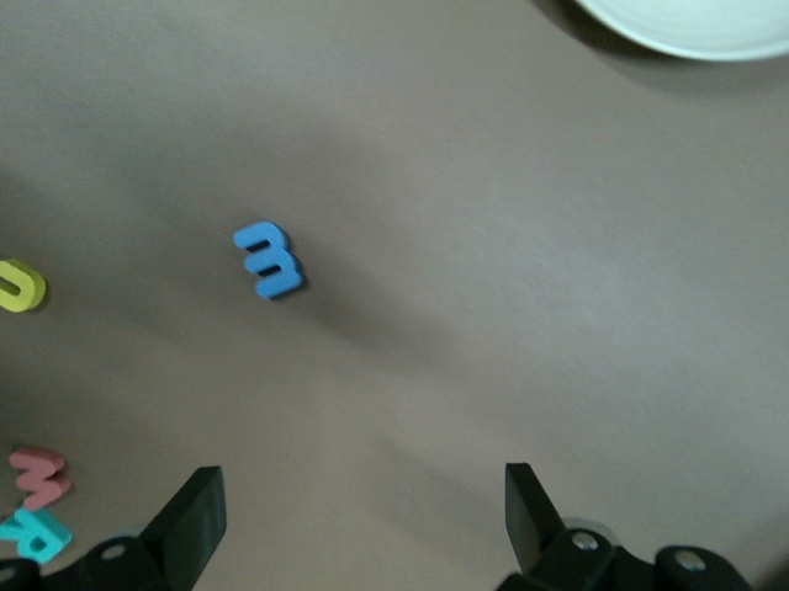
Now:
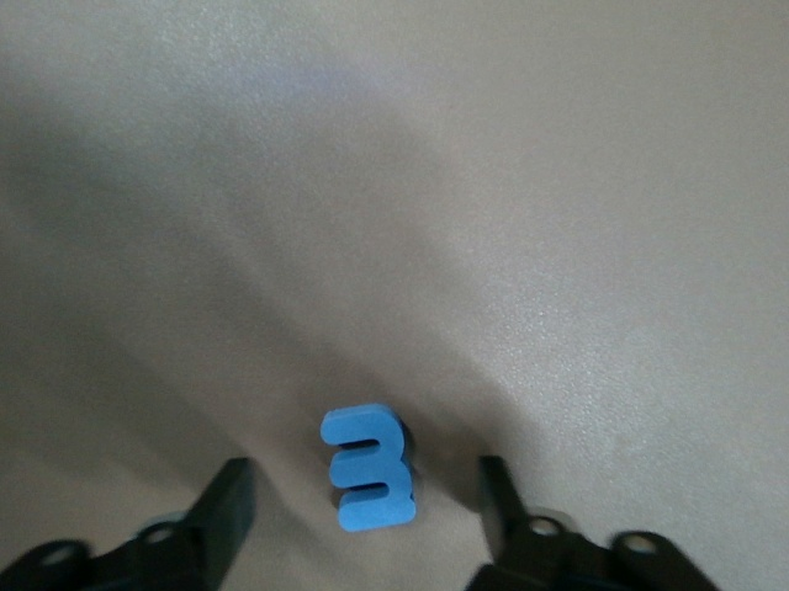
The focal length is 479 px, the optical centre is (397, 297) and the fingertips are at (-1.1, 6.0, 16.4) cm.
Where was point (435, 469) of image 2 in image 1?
[310, 256]
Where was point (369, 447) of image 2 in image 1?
[264, 247]
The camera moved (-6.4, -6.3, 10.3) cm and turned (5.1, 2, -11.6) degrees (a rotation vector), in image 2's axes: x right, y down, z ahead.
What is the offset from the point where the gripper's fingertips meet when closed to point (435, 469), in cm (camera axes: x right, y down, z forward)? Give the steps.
Same point in image 1: (310, 256)
Lens distortion: small
Corrected for the turn = (310, 256) rotated by (-5.1, -2, 11.6) degrees = (299, 280)
Disparity in y = 280 − 469 = -189 px
Pixels from centre = 280 − 297 = -17 px
Depth = (focal length × move down − pixels from centre × move ahead) ÷ disparity = (479 × (-6.3) − (-17) × 10.3) ÷ (-189) = (-3017.7 − (-175.1)) ÷ (-189) = -2842.6 ÷ (-189) = 15.0 cm
Right of the camera = (x − centre x) × depth ÷ focal length = (435 − 397) × 15.0 ÷ 479 = 1.2 cm
Down from the camera = (y − centre y) × depth ÷ focal length = (469 − 297) × 15.0 ÷ 479 = 5.4 cm
From the fingertips = (right, down, depth) − fingertips = (1.2, 5.4, 15.0) − (-1.1, 6.0, 16.4) = (2.3, -0.6, -1.4) cm
Between the fingers? maybe
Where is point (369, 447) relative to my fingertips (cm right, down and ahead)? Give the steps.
Same point in image 1: (264, 247)
Lens distortion: small
Corrected for the turn = (264, 247) rotated by (-5.1, -2, 11.6) degrees = (256, 262)
Disparity in y = 262 − 447 = -185 px
Pixels from centre = 262 − 297 = -35 px
Depth = (focal length × move down − pixels from centre × move ahead) ÷ disparity = (479 × (-6.3) − (-35) × 10.3) ÷ (-185) = (-3017.7 − (-360.5)) ÷ (-185) = -2657.2 ÷ (-185) = 14.4 cm
Right of the camera = (x − centre x) × depth ÷ focal length = (369 − 397) × 14.4 ÷ 479 = -0.8 cm
Down from the camera = (y − centre y) × depth ÷ focal length = (447 − 297) × 14.4 ÷ 479 = 4.5 cm
From the fingertips = (right, down, depth) − fingertips = (-0.8, 4.5, 14.4) − (-1.1, 6.0, 16.4) = (0.3, -1.5, -2.0) cm
Between the fingers? maybe
